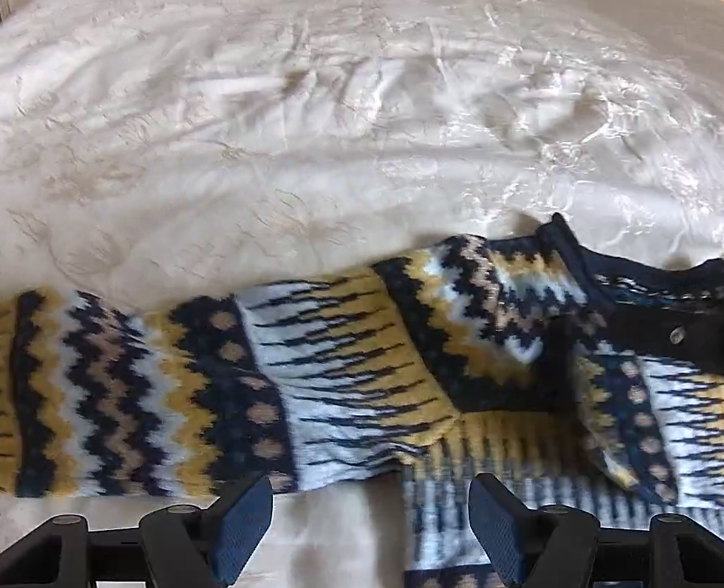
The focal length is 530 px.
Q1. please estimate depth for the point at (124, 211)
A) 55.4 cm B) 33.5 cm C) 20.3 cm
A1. B

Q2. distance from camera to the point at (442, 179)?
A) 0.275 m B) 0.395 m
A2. B

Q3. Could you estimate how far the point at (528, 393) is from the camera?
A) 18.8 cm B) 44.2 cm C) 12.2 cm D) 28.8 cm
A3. D

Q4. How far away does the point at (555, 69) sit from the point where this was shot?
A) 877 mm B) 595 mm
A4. B

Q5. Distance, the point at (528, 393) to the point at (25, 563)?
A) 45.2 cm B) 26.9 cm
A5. B

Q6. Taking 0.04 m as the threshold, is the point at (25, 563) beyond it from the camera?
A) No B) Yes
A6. B

